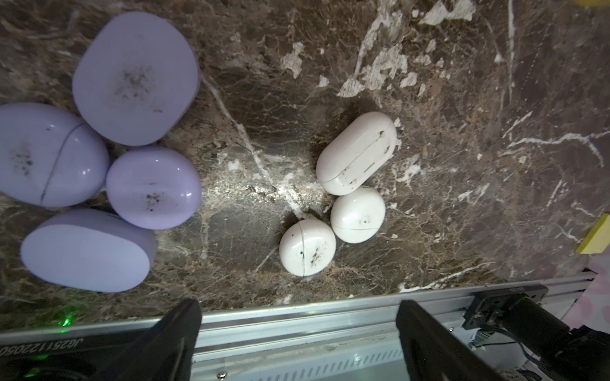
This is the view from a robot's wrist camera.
My fingers need to get to the small lilac-tinted rounded case @ (153, 184). Left or right, up or down, forward or back, by how much each? Reply in plain English. 81 millimeters left, 37 millimeters up and 46 millimeters forward in the hand's frame.
